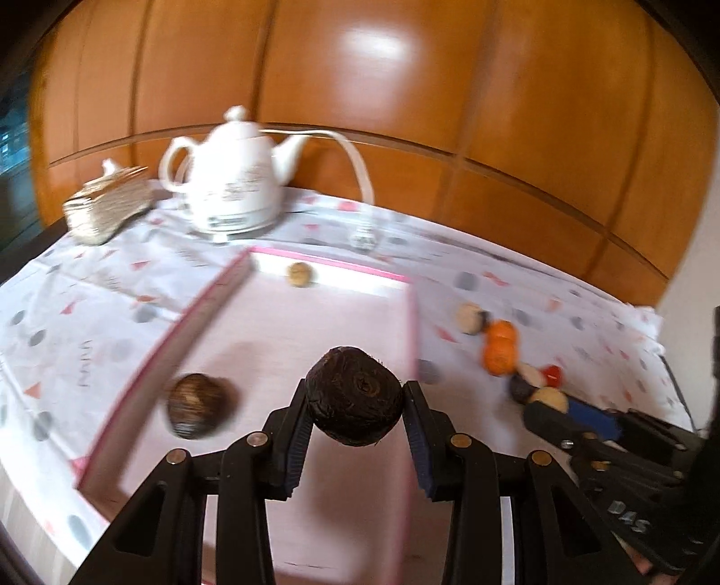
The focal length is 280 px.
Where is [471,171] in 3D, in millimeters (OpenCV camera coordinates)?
(204, -252, 415)

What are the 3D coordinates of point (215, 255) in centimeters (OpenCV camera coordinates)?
(-18.4, -7.5, 32.1)

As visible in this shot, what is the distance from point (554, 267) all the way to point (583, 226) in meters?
0.118

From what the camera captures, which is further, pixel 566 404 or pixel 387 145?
pixel 387 145

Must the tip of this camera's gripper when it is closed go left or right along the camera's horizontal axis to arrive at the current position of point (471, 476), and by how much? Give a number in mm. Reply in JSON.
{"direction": "right", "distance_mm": 30}

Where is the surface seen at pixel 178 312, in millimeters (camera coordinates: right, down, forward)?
(-181, -1, 239)

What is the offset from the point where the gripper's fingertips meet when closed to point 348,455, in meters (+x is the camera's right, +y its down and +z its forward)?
(-0.005, 0.058, 0.035)

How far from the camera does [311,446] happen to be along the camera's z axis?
16.6cm

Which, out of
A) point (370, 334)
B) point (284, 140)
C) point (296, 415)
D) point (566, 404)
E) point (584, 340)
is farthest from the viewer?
point (284, 140)

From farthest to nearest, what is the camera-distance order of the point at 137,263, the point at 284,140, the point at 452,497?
the point at 284,140
the point at 137,263
the point at 452,497

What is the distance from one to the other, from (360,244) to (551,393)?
311 millimetres

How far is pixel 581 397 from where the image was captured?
9.70 inches

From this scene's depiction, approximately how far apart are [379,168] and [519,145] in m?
0.261

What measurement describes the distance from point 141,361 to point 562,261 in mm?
710

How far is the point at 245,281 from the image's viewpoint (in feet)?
0.945

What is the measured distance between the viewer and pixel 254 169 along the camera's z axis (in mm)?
317

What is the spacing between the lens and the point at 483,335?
0.969 ft

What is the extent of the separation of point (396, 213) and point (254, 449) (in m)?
0.442

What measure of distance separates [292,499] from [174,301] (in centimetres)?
22.8

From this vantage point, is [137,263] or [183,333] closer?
[183,333]

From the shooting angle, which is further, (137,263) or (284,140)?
(284,140)

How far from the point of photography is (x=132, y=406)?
136 mm

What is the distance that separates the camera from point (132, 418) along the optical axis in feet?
0.441

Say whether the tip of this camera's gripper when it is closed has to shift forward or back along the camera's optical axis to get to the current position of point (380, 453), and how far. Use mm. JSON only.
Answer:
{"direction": "forward", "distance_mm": 39}

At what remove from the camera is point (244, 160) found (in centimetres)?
30.4

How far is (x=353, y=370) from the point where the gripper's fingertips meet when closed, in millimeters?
26

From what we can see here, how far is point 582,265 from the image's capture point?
0.460 metres
